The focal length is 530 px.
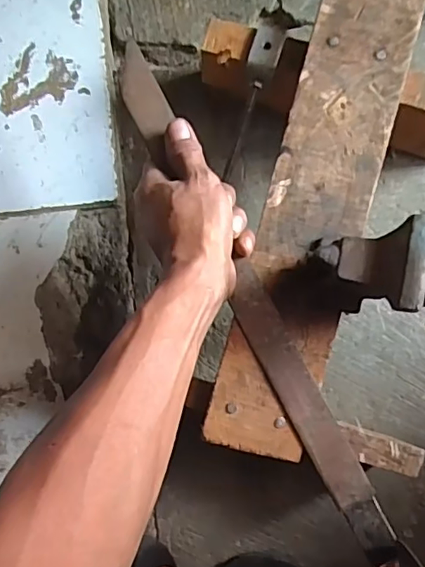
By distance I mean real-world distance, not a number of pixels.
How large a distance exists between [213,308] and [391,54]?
0.817 feet

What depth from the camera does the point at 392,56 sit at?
0.446 m

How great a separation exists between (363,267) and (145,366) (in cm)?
15.9

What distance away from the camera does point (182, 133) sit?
419 millimetres

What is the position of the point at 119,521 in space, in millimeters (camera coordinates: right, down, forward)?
(-50, 128, 271)

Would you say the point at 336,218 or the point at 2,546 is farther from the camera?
the point at 336,218

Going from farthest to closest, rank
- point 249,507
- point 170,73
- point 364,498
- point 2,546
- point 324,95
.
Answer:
point 170,73 > point 249,507 > point 324,95 > point 364,498 > point 2,546

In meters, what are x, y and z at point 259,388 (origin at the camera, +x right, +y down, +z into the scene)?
(0.036, 0.082, 0.410)

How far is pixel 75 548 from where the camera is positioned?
24.9 centimetres

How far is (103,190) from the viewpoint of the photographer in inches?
21.10

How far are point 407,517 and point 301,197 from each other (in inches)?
12.68

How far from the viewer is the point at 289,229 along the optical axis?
0.429m

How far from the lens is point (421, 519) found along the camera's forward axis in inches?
19.91

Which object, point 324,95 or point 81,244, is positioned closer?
point 324,95

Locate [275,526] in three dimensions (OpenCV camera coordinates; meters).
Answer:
(0.061, 0.237, 0.502)

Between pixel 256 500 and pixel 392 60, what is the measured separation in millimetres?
398

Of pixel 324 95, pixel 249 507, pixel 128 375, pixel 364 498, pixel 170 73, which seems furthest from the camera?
pixel 170 73

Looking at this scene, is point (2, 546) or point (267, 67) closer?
point (2, 546)

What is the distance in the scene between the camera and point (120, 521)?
0.889ft

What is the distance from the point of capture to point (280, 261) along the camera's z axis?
0.424 metres

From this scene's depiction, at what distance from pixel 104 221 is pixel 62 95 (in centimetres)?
13.3

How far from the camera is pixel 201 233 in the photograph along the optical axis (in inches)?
14.68

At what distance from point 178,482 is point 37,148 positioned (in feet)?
1.186
